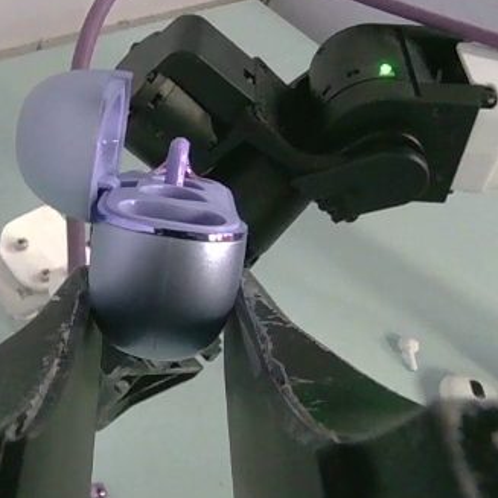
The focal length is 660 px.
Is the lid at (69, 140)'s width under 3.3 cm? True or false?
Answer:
True
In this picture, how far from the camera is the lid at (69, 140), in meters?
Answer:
0.110 m
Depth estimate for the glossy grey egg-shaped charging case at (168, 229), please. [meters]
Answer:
0.106 m
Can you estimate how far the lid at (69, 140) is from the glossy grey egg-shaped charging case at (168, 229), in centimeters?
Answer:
2.2 cm
